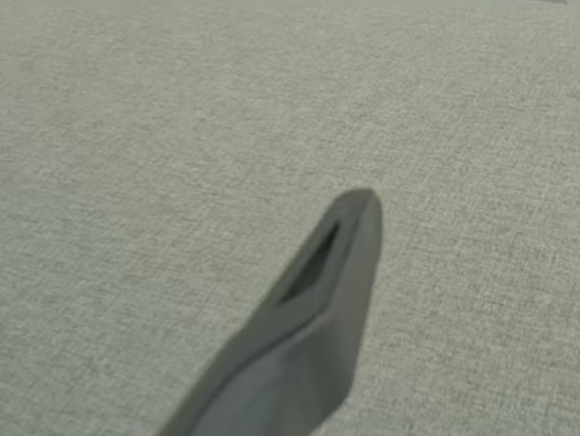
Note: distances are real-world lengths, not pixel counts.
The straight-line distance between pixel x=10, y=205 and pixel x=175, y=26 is 16.0 centimeters.
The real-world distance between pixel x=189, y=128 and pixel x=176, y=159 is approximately 2.3 centimeters.
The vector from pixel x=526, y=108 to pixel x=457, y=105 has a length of 3.1 centimeters.
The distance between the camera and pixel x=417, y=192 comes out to 26.9 centimeters.
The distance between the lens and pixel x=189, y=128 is 33.4 centimeters.
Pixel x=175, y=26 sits 42.9 centimeters from the camera.
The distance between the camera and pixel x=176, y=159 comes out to 31.7 centimeters.
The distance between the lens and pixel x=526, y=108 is 30.0 centimeters.
